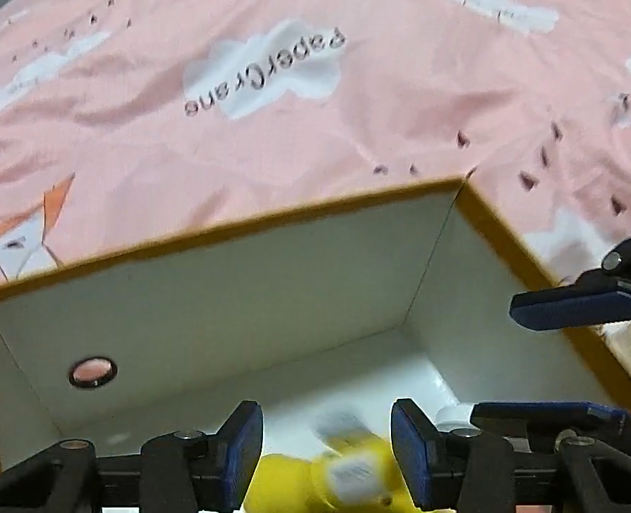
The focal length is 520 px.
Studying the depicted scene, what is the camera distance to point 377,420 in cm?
26.3

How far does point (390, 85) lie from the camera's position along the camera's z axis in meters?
0.459

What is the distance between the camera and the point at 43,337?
0.612 ft

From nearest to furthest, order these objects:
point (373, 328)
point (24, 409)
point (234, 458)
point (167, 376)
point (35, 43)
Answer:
point (234, 458)
point (24, 409)
point (167, 376)
point (373, 328)
point (35, 43)

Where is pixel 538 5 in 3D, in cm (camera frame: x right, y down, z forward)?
(33.0, -38.2, 66.6)

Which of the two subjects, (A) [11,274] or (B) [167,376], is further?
(A) [11,274]

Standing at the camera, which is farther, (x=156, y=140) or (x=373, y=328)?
(x=156, y=140)

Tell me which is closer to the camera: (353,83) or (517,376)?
(517,376)

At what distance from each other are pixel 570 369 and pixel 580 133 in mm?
246

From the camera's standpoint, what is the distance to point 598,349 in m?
0.178

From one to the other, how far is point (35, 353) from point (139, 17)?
0.508 metres

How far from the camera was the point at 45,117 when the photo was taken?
46.2cm

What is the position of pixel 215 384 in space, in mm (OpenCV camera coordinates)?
(-53, 67, 263)

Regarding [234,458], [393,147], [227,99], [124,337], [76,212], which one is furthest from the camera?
[227,99]

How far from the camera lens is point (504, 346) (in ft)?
0.753

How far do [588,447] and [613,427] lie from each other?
0.043 m

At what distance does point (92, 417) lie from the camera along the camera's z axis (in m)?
0.238

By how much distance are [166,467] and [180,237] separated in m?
0.111

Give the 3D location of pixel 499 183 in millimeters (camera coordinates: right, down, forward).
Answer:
(126, -51, 340)

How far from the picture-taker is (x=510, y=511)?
0.226 feet

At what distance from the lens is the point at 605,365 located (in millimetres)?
175

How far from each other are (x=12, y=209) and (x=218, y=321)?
25.6 cm

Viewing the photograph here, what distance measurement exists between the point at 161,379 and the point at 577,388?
19.1 centimetres
